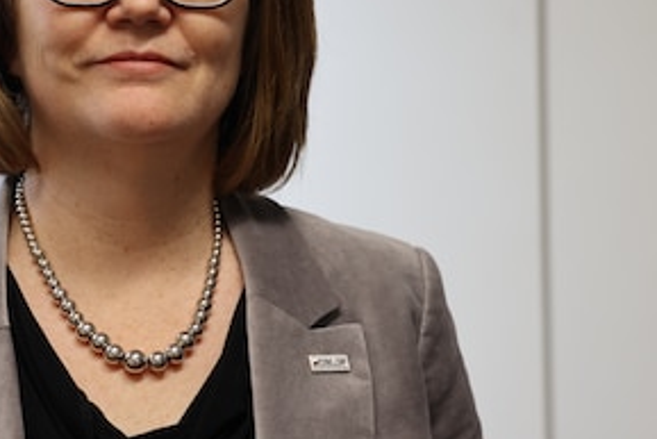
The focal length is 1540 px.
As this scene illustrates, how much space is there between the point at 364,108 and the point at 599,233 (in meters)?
0.47

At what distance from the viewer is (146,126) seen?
1237 millimetres

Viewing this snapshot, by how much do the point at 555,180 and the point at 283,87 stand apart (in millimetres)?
1360

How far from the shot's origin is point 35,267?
1.34 metres

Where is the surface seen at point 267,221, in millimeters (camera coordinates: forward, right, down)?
(1427, -57, 2)

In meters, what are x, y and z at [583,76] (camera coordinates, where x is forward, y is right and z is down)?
(2.66, 0.44, -0.25)

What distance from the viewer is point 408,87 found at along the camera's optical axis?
9.01 ft

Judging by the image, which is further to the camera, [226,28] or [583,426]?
[583,426]

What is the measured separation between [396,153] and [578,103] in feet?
1.10

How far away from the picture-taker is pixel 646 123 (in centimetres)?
262

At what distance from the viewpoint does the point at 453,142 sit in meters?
2.74

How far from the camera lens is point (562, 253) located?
269 centimetres

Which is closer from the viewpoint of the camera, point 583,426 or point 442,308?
point 442,308

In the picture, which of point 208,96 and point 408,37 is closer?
point 208,96

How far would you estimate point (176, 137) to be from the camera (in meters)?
1.29

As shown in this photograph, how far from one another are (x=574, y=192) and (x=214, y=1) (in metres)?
1.50

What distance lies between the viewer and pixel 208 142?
140 centimetres

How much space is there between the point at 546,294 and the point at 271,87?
140 centimetres

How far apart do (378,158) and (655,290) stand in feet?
1.77

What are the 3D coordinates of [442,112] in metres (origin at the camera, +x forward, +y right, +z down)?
(2.74, 0.20, -0.19)

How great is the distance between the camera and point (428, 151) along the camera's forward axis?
275 cm
